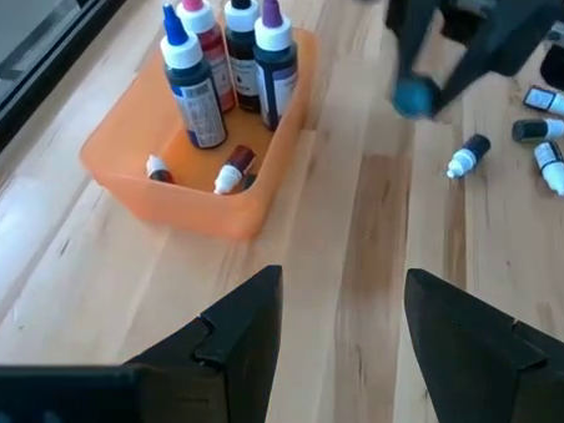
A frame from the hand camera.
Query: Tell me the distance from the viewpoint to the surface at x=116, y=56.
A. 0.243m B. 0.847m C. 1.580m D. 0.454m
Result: D. 0.454m
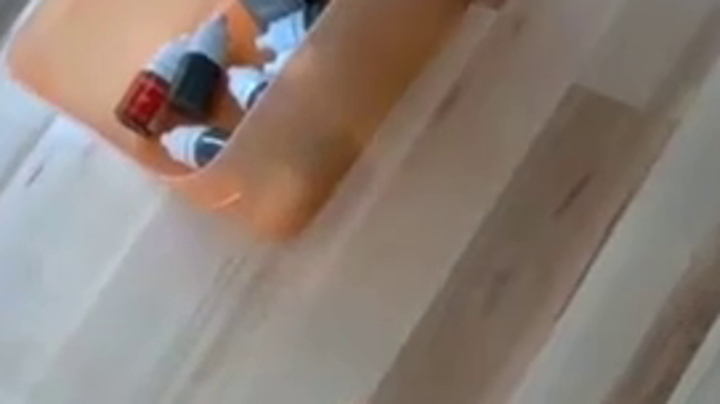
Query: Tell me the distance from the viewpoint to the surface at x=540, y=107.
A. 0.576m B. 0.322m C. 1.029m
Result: B. 0.322m
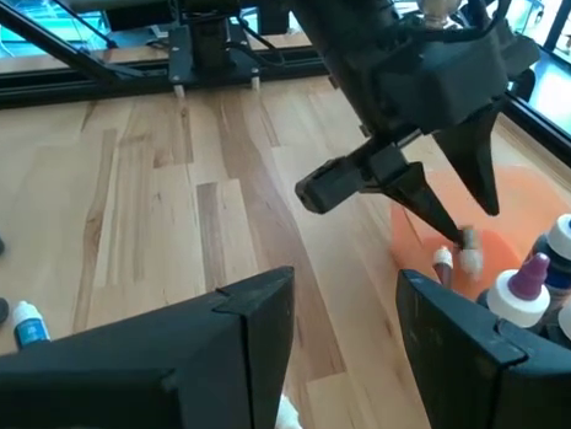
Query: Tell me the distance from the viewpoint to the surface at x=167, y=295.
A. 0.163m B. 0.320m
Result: B. 0.320m
